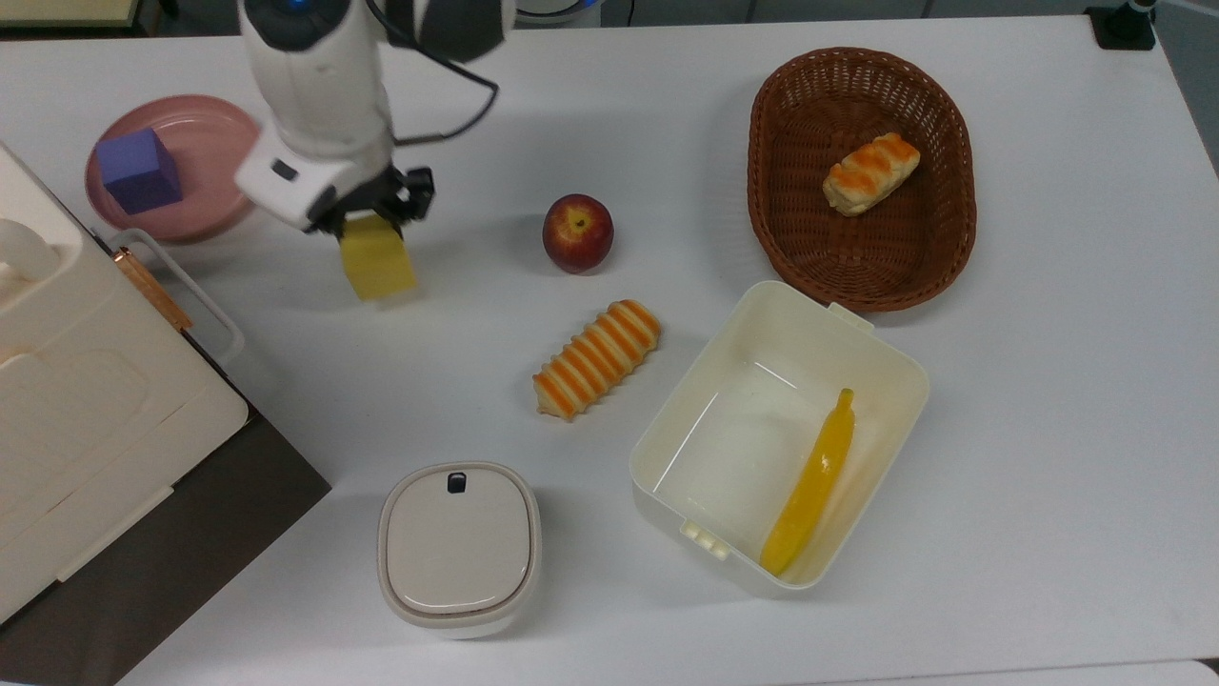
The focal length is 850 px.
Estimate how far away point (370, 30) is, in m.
0.574
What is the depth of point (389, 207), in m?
0.792
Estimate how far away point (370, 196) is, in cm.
72.8
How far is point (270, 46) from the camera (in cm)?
53.2
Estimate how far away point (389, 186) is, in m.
0.742
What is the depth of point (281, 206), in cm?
64.6
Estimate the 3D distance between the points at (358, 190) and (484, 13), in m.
0.191
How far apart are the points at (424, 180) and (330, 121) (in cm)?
18.7
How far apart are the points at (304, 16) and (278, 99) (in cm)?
7.0
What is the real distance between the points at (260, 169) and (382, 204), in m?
0.143
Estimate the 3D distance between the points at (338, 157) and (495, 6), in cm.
16.3
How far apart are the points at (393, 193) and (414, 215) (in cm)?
5.0
